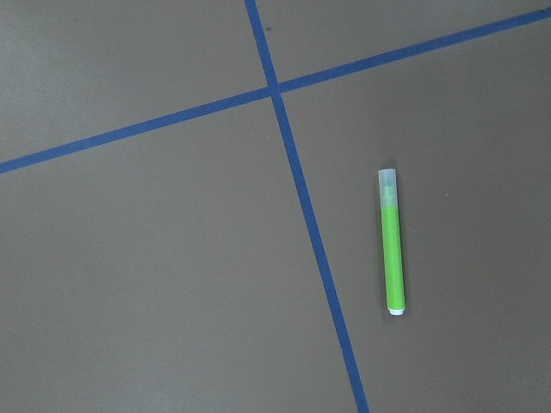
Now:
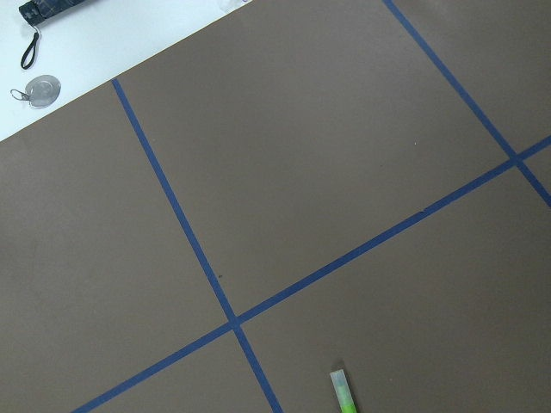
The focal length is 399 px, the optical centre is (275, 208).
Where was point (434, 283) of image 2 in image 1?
[529, 99]
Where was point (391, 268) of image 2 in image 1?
[483, 70]
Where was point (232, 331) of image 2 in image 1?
[269, 98]
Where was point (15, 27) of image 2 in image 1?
out of view
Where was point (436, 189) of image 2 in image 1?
out of view
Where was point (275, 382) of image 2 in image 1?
[308, 167]
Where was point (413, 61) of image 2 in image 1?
out of view
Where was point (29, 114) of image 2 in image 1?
out of view
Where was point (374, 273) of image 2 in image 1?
[461, 70]
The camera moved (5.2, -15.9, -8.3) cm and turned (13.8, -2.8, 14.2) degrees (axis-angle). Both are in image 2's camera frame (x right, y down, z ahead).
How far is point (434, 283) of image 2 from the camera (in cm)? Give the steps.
Same point in image 1: (529, 99)
Lens distortion: small
Corrected for the turn = (529, 99) rotated by (-13.8, 2.8, -14.2) degrees = (520, 136)
Parallax in y = 136 - 283 = -147 px
Pixels from centre = 136 - 208 = -72 px
Depth = (focal length × move down - pixels from centre × move ahead) / parallax = (399 × (-15.9) - (-72) × (-8.3)) / (-147) = (-6344.1 - 597.6) / (-147) = -6941.7 / (-147) = 47.2 cm
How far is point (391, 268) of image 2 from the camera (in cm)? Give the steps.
Same point in image 1: (483, 70)
Lens distortion: small
Corrected for the turn = (483, 70) rotated by (-13.8, 2.8, -14.2) degrees = (466, 122)
Parallax in y = 122 - 268 = -146 px
Pixels from centre = 122 - 208 = -86 px
Depth = (focal length × move down - pixels from centre × move ahead) / parallax = (399 × (-15.9) - (-86) × (-8.3)) / (-146) = (-6344.1 - 713.8) / (-146) = -7057.9 / (-146) = 48.3 cm
